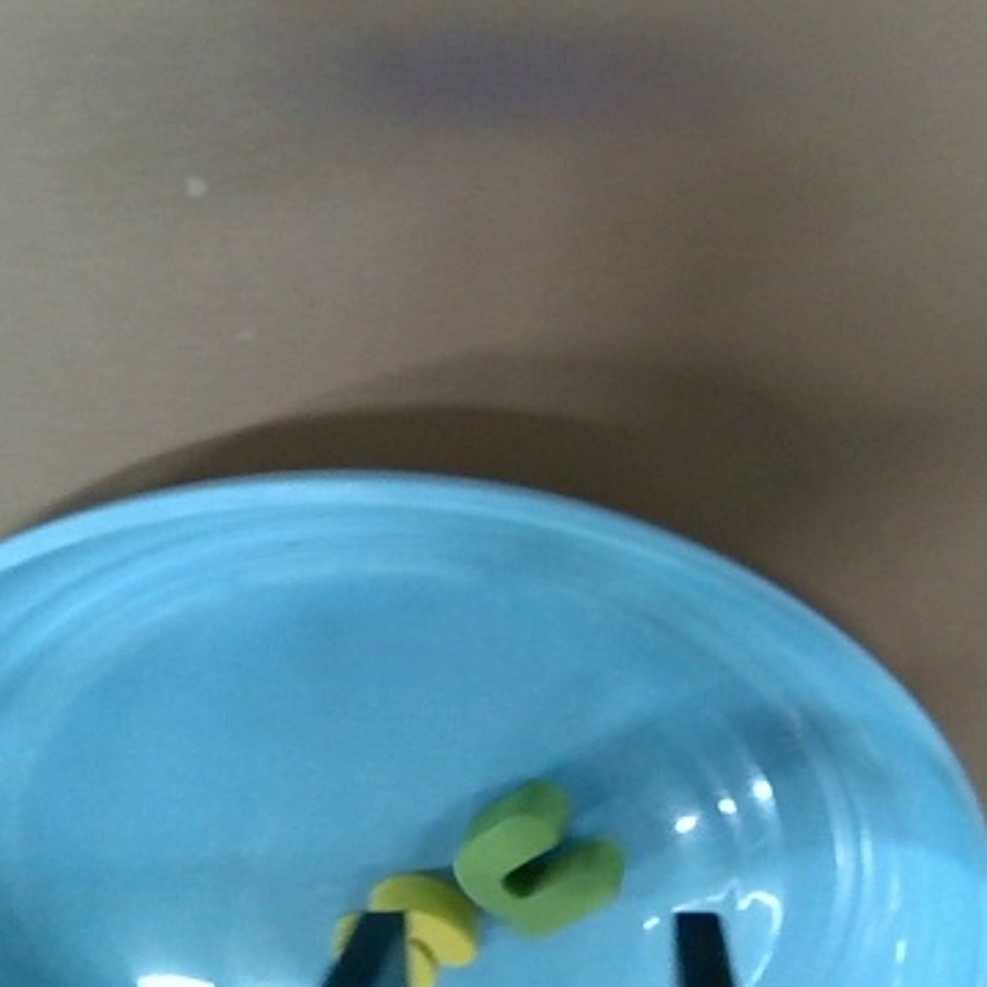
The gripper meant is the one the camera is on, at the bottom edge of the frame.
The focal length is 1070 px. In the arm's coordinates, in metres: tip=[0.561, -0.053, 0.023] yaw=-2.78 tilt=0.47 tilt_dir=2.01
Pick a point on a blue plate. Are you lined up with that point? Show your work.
Blue plate: pixel (67, 817)
Spot straight below the gripper: (538, 902)
Error right in the image ≈ -0.075 m
Error up in the image ≈ 0.016 m
Image right, in the arm's axes = (cos(yaw), sin(yaw)) = (cos(-2.78), sin(-2.78)) = (-0.935, -0.354)
Image up, in the arm's axes = (-sin(yaw), cos(yaw)) = (0.354, -0.935)
Move = error right × image right + error up × image up = -0.075 × (-0.935, -0.354) + 0.016 × (0.354, -0.935) = (0.076, 0.012) m
Goal = tip + move = (0.561, -0.053) + (0.076, 0.012) = (0.637, -0.041) m
Distance to move = √(0.076² + 0.012²) = 0.077 m
Lined up (within 0.02 m)? 0.077 ≥ 0.02, so no
